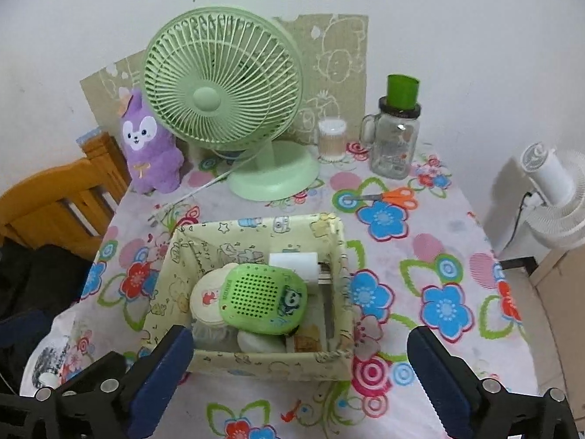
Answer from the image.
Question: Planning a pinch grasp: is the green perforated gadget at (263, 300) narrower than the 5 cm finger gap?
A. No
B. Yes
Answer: A. No

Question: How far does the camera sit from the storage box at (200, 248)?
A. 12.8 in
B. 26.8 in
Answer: A. 12.8 in

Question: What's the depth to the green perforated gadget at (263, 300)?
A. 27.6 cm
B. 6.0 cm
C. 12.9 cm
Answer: A. 27.6 cm

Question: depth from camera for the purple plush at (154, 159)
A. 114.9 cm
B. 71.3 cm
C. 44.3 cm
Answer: C. 44.3 cm

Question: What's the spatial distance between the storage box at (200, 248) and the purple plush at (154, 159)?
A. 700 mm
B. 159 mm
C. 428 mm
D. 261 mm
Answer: D. 261 mm

